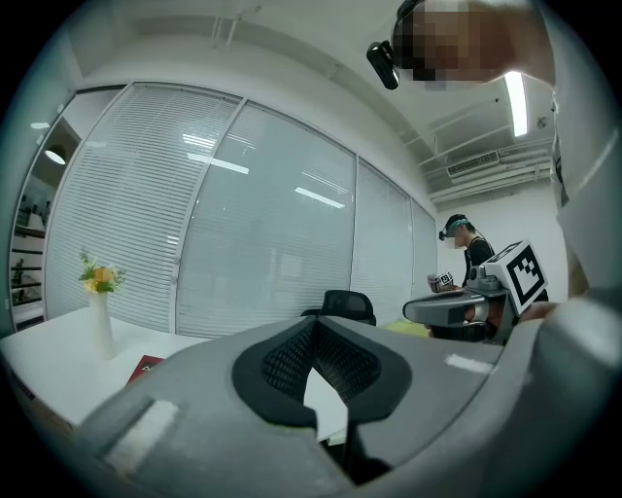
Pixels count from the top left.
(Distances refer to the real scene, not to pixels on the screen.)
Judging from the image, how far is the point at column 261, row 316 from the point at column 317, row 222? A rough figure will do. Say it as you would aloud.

sixty-eight centimetres

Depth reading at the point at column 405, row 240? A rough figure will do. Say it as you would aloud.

one hundred fifty-seven centimetres

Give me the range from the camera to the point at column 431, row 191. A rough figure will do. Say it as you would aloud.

two hundred thirty-one centimetres

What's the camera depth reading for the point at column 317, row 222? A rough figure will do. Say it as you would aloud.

ninety-eight centimetres

